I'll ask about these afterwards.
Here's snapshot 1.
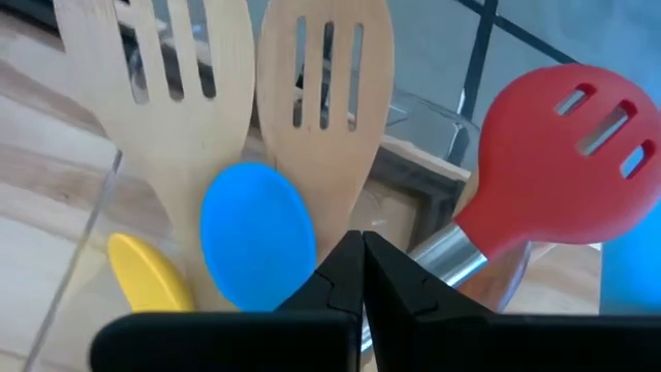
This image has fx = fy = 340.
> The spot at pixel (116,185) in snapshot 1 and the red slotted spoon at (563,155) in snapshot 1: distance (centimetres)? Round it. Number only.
24
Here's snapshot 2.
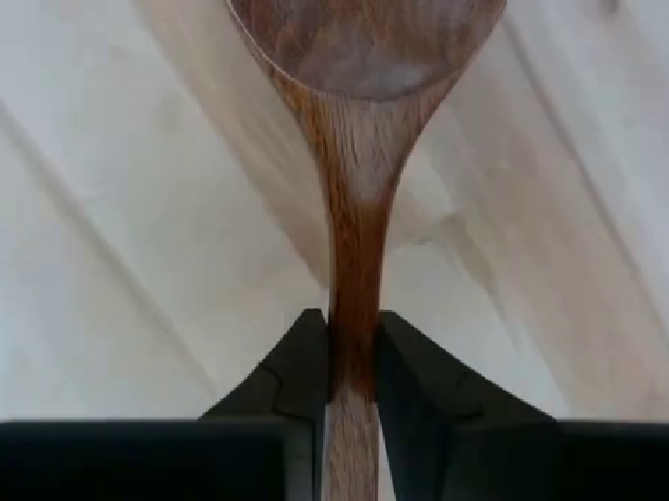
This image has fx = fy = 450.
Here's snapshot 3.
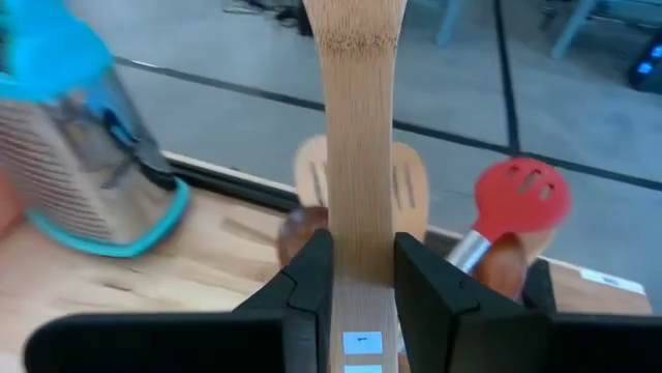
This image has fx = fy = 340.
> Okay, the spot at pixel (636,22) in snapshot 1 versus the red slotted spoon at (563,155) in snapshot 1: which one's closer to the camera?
red slotted spoon at (563,155) in snapshot 1
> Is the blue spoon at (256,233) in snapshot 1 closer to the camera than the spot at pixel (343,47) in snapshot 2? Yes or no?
no
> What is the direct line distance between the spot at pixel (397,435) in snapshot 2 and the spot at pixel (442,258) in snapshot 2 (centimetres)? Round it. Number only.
6
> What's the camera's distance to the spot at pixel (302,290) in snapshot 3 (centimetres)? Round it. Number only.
7
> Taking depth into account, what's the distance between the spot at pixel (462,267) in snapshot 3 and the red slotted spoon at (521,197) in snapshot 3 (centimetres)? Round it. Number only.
7
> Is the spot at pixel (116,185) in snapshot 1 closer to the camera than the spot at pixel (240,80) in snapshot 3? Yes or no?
yes
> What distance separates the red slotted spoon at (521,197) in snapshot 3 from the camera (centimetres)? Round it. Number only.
26
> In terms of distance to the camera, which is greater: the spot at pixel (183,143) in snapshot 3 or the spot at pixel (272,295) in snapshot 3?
spot at pixel (183,143) in snapshot 3
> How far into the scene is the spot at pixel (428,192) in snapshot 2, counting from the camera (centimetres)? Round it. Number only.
13
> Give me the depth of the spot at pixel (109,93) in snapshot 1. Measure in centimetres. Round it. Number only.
12
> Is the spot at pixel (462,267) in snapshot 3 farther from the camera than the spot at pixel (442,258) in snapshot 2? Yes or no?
yes
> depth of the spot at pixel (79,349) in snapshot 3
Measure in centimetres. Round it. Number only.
3
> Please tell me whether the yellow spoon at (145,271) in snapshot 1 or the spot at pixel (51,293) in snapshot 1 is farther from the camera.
spot at pixel (51,293) in snapshot 1
